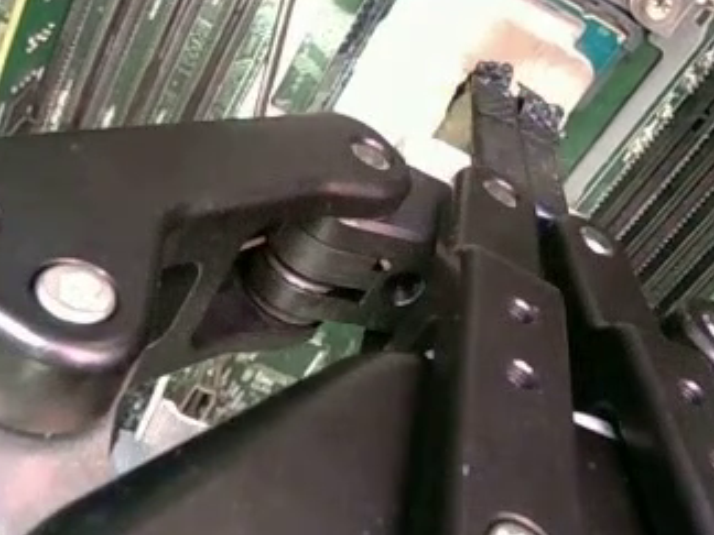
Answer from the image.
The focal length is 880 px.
Q1. What's the depth of the surface at [459, 75] in this frame?
A1. 17.2 cm

Q2. From this vantage point, how far off is the surface at [314, 20]?
A2. 17.4 cm

Q3. is the surface at [560, 223] further away than 6.7 cm from cam
Write 1 for yes and 0 for no.
A3. 1

Q4. Quick check: how far is the surface at [333, 249] from the surface at [225, 170]?
A4. 1.9 cm

Q5. Q: distance between the surface at [314, 20] and the surface at [459, 75]?
A5. 3.1 cm

Q6. What's the z-distance of the surface at [690, 71] from the camera?
A6. 17.5 cm

Q7. Is the separation between the surface at [333, 249] and the camera under 4.7 cm? Write 1 for yes and 0 for no.
A7. 0

Q8. What distance separates the surface at [225, 170] from the camera?
A8. 9.5 cm

